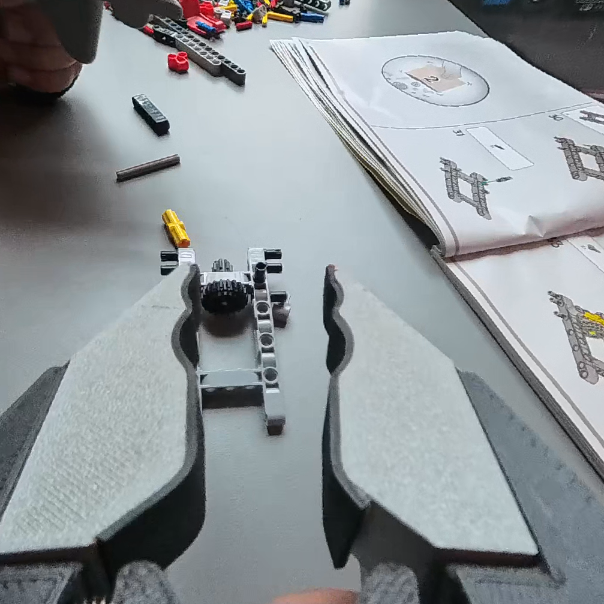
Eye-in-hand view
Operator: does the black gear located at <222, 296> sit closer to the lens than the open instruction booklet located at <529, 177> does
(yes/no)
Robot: Yes
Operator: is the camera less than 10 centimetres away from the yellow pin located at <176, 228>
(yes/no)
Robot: No
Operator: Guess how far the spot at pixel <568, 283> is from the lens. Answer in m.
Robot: Roughly 0.264 metres
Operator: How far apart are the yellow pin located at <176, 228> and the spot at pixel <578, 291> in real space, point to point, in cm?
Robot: Roughly 20.9 centimetres
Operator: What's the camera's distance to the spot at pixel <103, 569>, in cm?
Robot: Roughly 6.0 centimetres
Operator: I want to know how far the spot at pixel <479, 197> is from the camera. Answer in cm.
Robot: Roughly 29.4 centimetres
